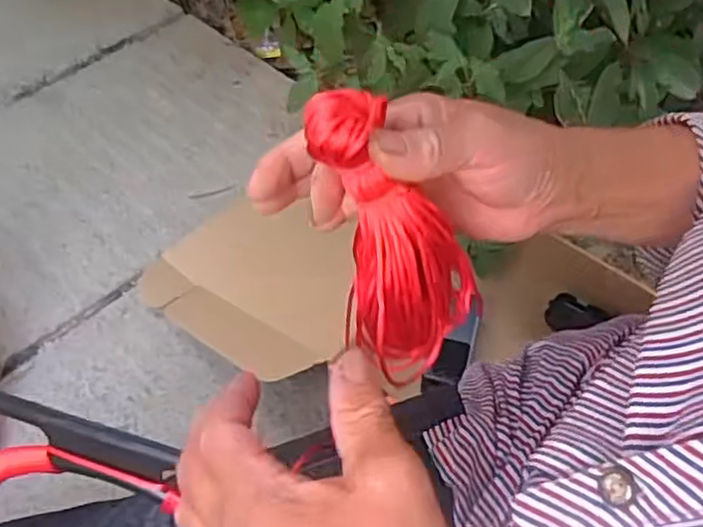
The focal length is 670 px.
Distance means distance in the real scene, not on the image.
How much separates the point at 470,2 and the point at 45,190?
2.359 ft

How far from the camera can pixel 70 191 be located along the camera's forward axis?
3.432 ft

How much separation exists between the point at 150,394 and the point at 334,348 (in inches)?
9.73

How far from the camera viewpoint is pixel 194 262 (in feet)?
3.056

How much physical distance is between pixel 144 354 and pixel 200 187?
0.290 m

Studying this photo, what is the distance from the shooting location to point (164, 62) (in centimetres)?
121.8

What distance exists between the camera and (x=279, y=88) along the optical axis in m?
1.180

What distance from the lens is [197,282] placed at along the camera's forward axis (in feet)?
3.048

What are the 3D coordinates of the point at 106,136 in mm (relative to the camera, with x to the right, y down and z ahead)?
(-407, -212, 1118)

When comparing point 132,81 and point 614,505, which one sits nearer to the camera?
point 614,505

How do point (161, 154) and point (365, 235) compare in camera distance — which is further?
point (161, 154)

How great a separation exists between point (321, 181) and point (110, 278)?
726mm

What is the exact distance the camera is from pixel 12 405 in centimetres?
38.7

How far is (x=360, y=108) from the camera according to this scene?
0.906ft

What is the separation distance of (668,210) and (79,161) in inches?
37.79

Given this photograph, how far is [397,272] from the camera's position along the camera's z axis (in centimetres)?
30.4

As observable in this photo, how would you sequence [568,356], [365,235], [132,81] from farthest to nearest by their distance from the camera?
1. [132,81]
2. [568,356]
3. [365,235]

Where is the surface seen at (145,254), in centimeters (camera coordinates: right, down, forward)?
(-29.7, -1.5, 97.5)

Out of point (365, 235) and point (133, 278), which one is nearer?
point (365, 235)

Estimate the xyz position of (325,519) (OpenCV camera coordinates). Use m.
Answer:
(-0.009, 0.090, 0.242)

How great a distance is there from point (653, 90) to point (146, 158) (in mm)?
757

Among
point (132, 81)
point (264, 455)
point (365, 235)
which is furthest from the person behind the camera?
point (132, 81)

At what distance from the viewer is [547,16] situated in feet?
2.407
